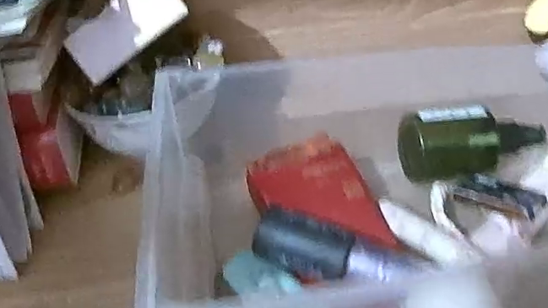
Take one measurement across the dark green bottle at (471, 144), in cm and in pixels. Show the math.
Real span ≈ 4.0 cm
Edge pixels: (466, 105), (476, 172)
Span in pixels = √((476 − 466)² + (172 − 105)²) = 68 px
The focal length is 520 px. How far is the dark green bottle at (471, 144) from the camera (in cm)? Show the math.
Depth = focal length × real span / span in pixels = 520 × 4.0 / 68 = 30.6 cm
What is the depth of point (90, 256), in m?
0.270
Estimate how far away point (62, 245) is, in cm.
27.6
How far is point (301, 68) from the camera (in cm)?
27.7
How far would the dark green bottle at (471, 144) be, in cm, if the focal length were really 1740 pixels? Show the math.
Depth = focal length × real span / span in pixels = 1740 × 4.0 / 68 = 102.4 cm
